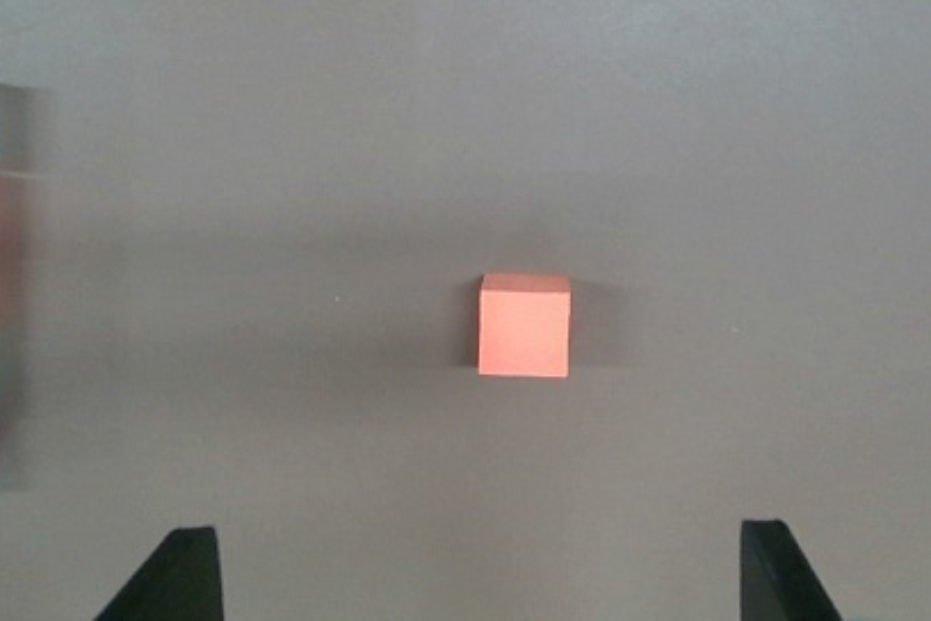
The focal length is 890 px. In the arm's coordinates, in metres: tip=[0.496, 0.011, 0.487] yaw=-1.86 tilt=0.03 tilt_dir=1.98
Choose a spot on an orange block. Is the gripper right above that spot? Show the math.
Orange block: at (521, 307)
Spot straight below the gripper: (535, 207)
Error right in the image ≈ -0.009 m
Error up in the image ≈ -0.061 m
Image right, in the arm's axes = (cos(yaw), sin(yaw)) = (cos(-1.86), sin(-1.86)) = (-0.285, -0.958)
Image up, in the arm's axes = (-sin(yaw), cos(yaw)) = (0.958, -0.285)
Move = error right × image right + error up × image up = -0.009 × (-0.285, -0.958) + (-0.061) × (0.958, -0.285) = (-0.056, 0.026) m
Goal = tip + move = (0.496, 0.011) + (-0.056, 0.026) = (0.440, 0.037) m
Length of the move = √((-0.056)² + 0.026²) = 0.062 m
Lined up (within 0.02 m)? 0.062 ≥ 0.02, so no
